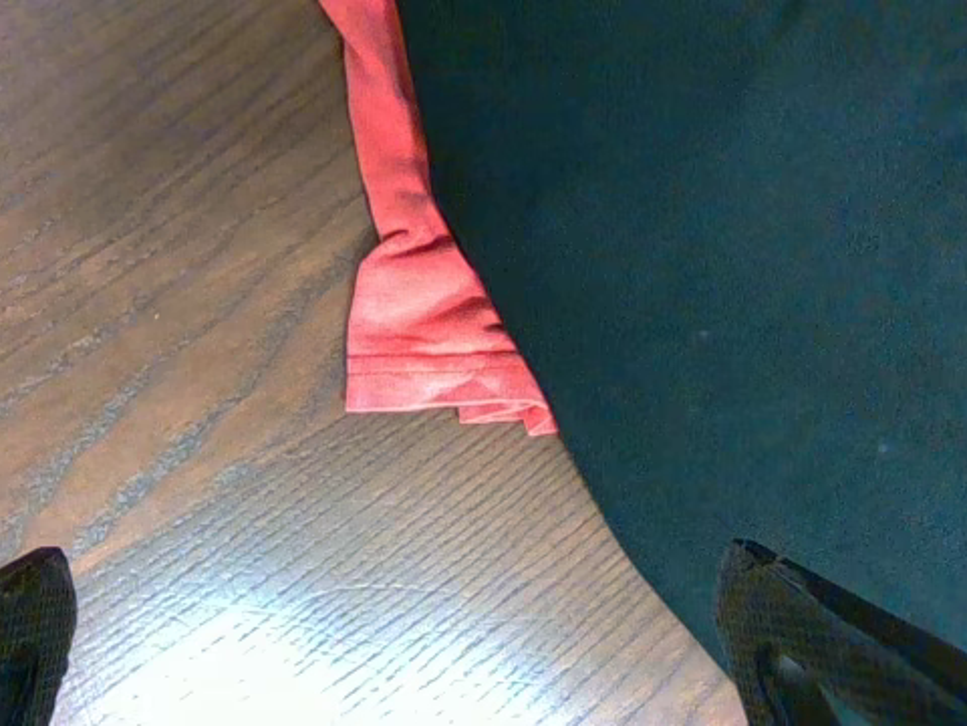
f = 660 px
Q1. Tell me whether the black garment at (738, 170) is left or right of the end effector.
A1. Right

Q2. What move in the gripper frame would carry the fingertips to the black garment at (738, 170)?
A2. 12.8 centimeters to the right / 3.5 centimeters up / 17.6 centimeters forward

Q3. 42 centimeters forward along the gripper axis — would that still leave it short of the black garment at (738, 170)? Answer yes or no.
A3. No

